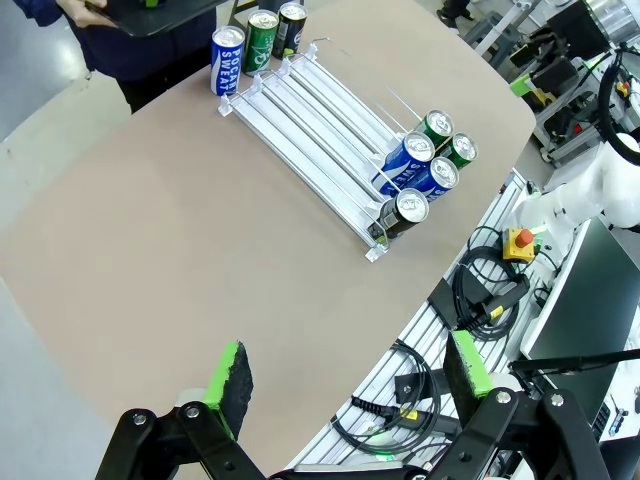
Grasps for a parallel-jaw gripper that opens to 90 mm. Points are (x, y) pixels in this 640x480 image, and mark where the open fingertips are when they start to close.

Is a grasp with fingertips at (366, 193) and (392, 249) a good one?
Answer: No

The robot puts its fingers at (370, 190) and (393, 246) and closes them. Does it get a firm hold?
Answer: No

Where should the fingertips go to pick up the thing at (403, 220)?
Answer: [[391, 185], [413, 240]]

